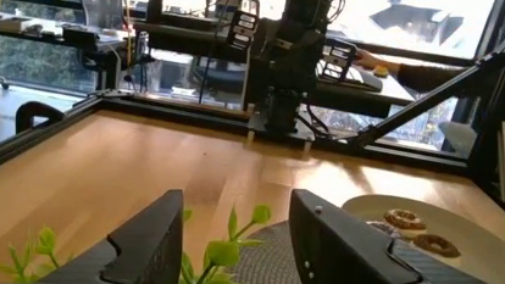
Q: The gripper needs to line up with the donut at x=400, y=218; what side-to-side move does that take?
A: 22.6 cm right
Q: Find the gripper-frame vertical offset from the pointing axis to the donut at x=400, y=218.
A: 19.9 cm down
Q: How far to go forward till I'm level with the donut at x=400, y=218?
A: 31.9 cm
